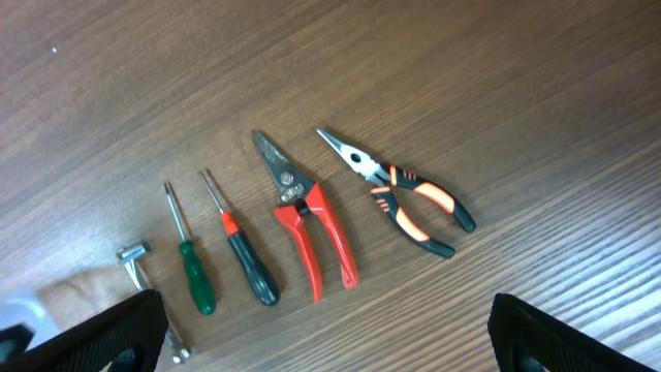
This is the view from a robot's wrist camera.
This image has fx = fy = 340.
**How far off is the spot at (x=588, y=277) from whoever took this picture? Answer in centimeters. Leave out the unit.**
29

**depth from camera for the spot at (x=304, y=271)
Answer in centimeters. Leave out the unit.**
32

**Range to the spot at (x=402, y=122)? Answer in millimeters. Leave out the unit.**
315

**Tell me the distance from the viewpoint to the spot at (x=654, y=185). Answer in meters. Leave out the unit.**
0.29

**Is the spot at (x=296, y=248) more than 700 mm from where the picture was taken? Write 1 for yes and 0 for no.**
0

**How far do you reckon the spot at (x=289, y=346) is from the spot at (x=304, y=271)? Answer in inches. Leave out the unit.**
3

